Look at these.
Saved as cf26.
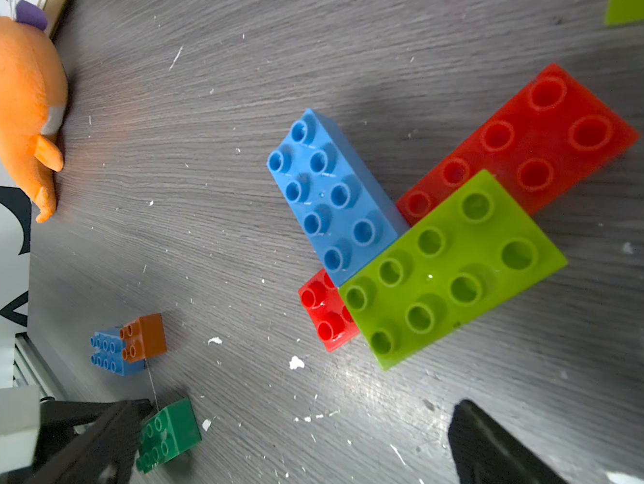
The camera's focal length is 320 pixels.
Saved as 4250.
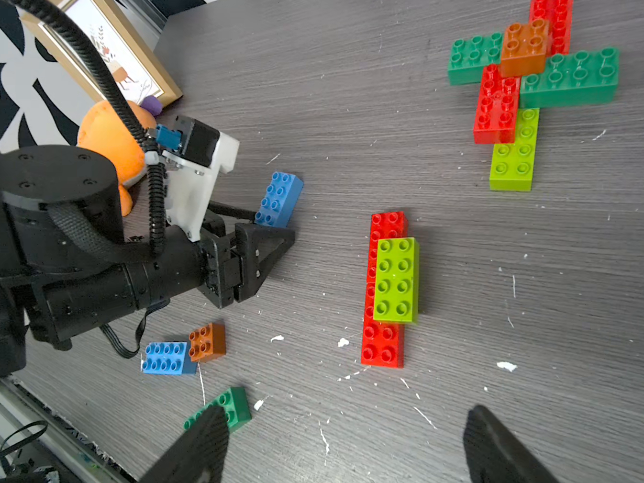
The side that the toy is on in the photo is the left.
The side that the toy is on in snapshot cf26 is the left.
